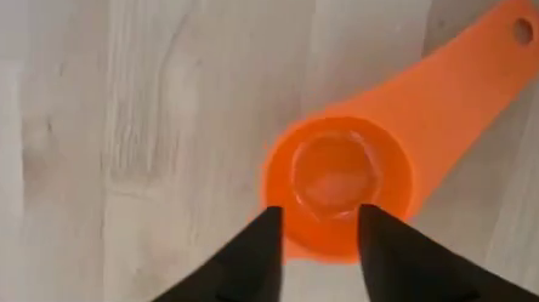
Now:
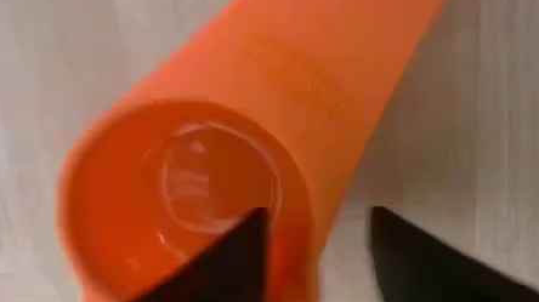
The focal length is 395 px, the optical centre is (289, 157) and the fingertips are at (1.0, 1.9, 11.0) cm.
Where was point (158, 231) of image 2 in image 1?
[295, 193]
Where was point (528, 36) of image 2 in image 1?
out of view
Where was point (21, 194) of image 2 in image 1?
[192, 147]
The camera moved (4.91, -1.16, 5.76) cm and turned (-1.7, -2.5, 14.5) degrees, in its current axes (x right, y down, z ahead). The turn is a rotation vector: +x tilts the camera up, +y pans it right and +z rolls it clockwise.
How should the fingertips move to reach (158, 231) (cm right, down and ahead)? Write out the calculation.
Match in image 1: (295, 193)
Lens distortion: small
With the camera's turn undone = (295, 193) rotated by (1.7, 2.5, -14.5) degrees = (319, 177)
Disparity in x = 319 - 158 = 161 px
Pixels from centre = 319 - 289 = 30 px
Depth = (focal length * move right - pixels from centre * move ahead) / disparity = (395 * 4.91 - 30 * 5.76) / 161 = (1939.45 - 172.8) / 161 = 1766.65 / 161 = 11.0 cm
Right of the camera = (x - centre x) * depth / focal length = (158 - 289) * 11.0 / 395 = -3.6 cm
Down from the camera = (y - centre y) * depth / focal length = (231 - 157) * 11.0 / 395 = 2.1 cm
Offset = (right, down, depth) - fingertips = (-3.6, 2.1, 11.0) - (1.0, 1.9, 11.0) = (-4.6, 0.2, 0.0) cm
Between the fingers? maybe
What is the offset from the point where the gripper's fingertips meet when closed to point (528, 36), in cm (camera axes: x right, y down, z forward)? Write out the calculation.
Match in image 1: out of view, so can't triangulate
Depth: about 9.1 cm
Right of the camera = (x - centre x) * depth / focal length = (528 - 289) * 9.1 / 395 = 5.5 cm
Down from the camera = (y - centre y) * depth / focal length = (36 - 157) * 9.1 / 395 = -2.8 cm
Offset = (right, down, depth) - fingertips = (5.5, -2.8, 9.1) - (1.0, 1.9, 11.0) = (4.5, -4.7, -1.9) cm
Between the fingers? no
